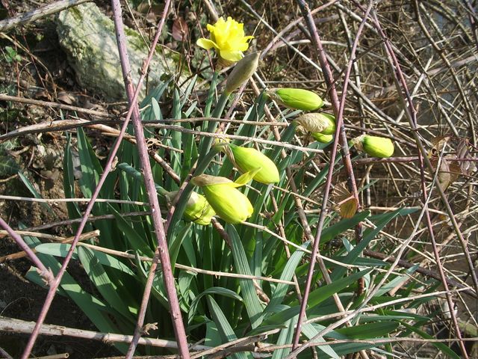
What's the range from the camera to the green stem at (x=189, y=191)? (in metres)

0.696 metres.

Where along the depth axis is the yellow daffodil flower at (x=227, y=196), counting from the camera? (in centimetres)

66.0 centimetres.

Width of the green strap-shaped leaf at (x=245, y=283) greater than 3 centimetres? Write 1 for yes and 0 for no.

0

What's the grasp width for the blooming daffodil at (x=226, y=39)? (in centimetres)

5.4 centimetres.

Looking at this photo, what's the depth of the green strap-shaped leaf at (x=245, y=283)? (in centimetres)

75.9 centimetres.

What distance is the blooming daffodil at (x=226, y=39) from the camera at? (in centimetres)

78.8 centimetres.

